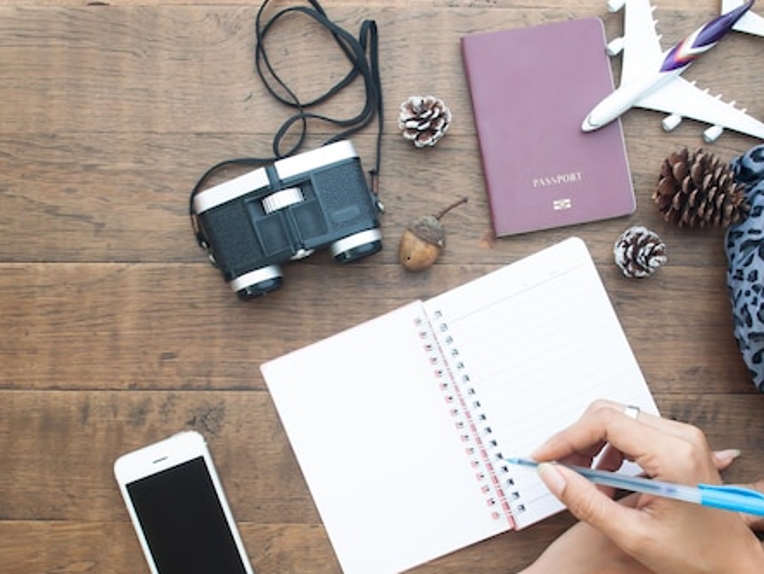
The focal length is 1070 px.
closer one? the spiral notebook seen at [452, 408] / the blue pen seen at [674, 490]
blue pen
